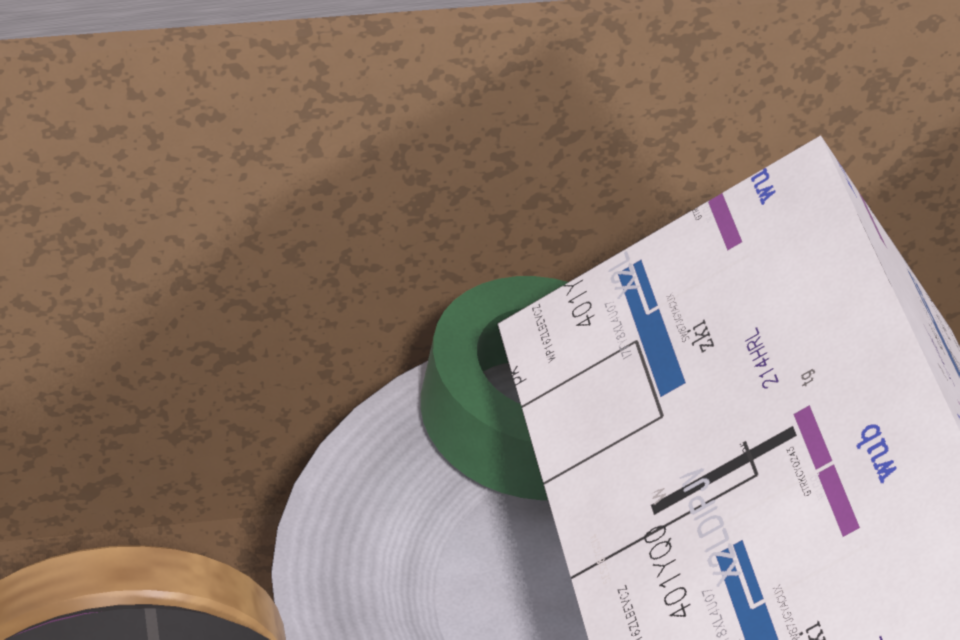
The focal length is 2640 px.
depth from camera for the spot at (71, 98)
(in inches)
=> 23.8 inches
Camera-to-spot at (925, 202) range (inches)?
=> 26.7 inches
What's the 3D distance the spot at (142, 536) to the spot at (109, 537) (inches)?
=> 0.3 inches
From where this photo was taken, how far away is the spot at (922, 605) (inches)?
=> 17.5 inches
how about the spot at (142, 536), is it farther than 44 inches from the camera
=> No
How far is the spot at (642, 0) from where the picture was taken (inches)?
=> 24.4 inches
Checking: how far is the spot at (925, 202) from the spot at (642, 0) (inches)?
=> 4.2 inches
